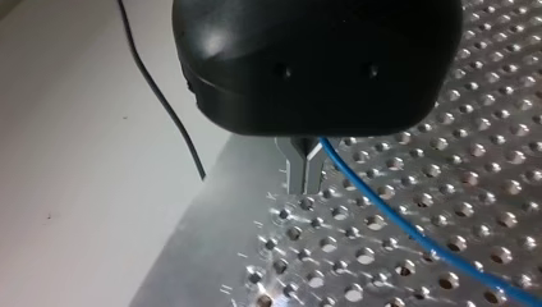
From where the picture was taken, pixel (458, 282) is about 0.186 m away.
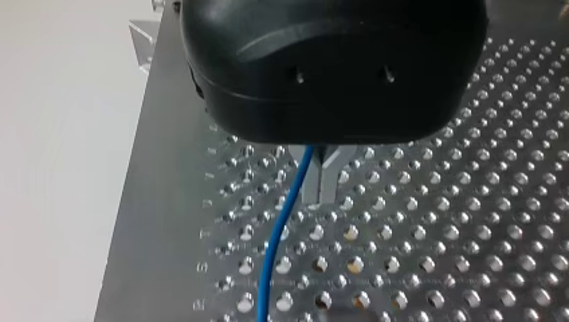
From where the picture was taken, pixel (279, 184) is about 0.252 m away.
